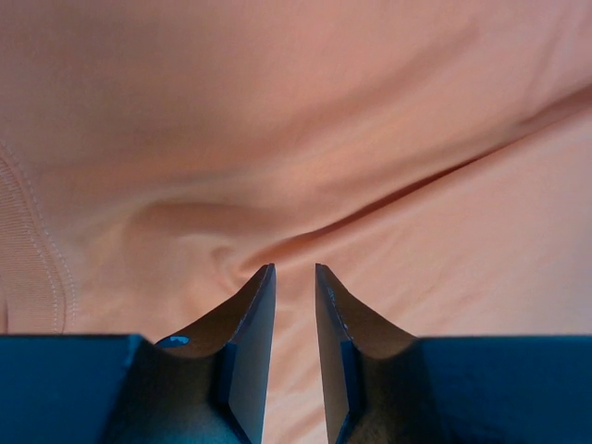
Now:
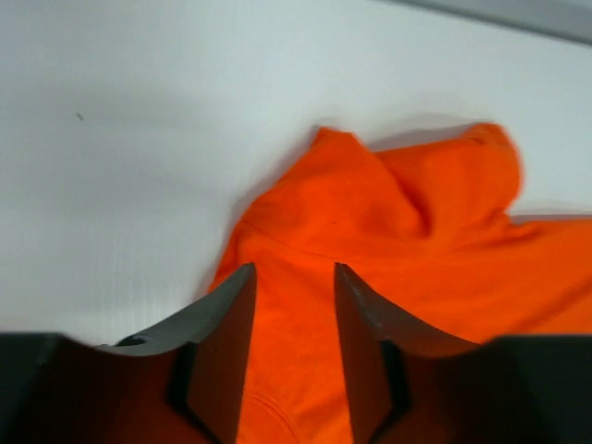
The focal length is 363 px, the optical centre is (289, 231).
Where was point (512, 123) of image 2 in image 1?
out of view
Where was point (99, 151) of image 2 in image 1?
out of view
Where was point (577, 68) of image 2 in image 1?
out of view
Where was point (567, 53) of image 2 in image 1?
out of view
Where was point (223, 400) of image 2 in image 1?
on the gripper
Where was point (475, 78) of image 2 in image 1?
out of view
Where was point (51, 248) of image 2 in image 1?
out of view
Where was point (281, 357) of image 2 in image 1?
out of view
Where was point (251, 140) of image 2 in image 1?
out of view
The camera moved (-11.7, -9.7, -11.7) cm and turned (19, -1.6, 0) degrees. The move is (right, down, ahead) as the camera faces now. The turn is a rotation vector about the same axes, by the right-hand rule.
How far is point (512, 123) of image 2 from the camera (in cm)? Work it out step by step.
Match in image 1: out of view, so can't triangulate
Depth by eye: about 25.3 cm
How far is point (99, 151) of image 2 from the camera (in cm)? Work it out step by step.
Match in image 1: out of view, so can't triangulate
Depth by eye: about 18.3 cm
